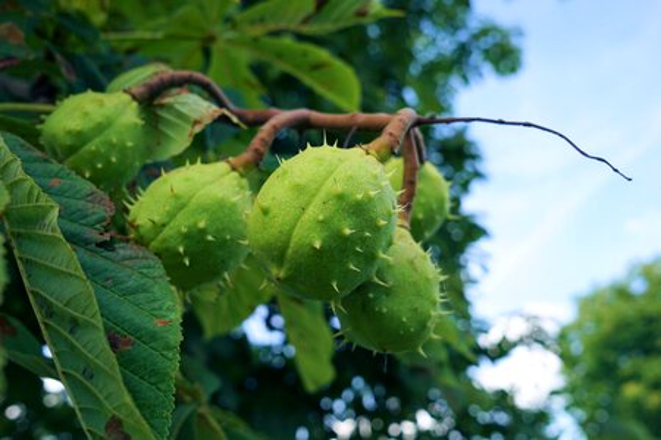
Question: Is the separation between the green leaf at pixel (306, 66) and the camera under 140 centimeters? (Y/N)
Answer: Y.

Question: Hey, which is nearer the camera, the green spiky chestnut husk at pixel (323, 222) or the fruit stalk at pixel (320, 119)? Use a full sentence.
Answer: Between the green spiky chestnut husk at pixel (323, 222) and the fruit stalk at pixel (320, 119), the one that comes first in depth is the green spiky chestnut husk.

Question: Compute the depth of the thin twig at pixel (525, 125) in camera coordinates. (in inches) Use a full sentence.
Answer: From the viewpoint of this photo, the thin twig at pixel (525, 125) is 15.5 inches away.

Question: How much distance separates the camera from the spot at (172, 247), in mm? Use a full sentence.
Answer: The spot at (172, 247) appears at a camera distance of 397 millimeters.

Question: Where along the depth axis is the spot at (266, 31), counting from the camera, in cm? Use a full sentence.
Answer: Measured from the camera, the spot at (266, 31) is 66.7 centimeters away.

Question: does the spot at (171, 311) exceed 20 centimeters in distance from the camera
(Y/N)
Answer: Y.

